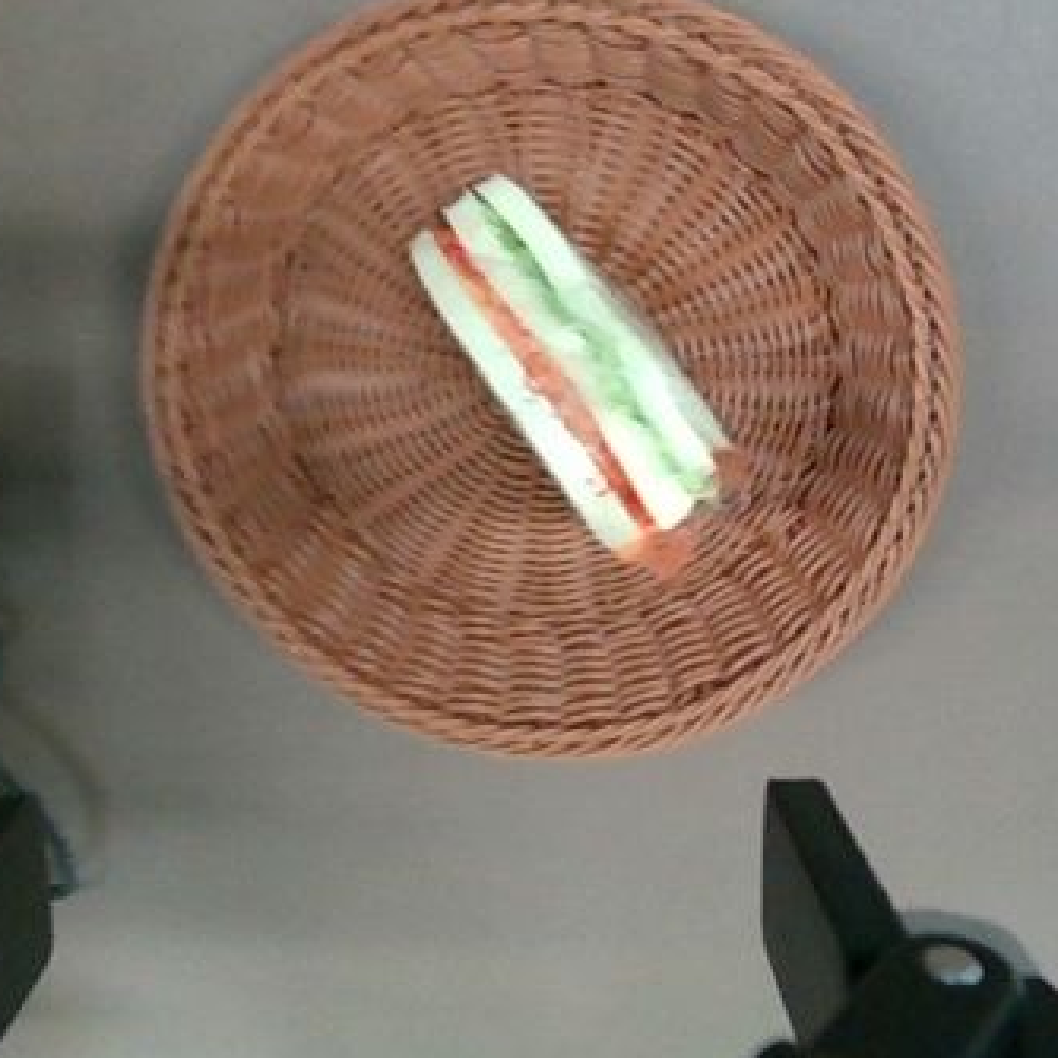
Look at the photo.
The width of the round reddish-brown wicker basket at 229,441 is 28.7 centimeters.
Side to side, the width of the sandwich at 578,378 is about 5.3 centimeters.
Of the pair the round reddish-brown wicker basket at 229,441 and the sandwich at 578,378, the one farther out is the round reddish-brown wicker basket.
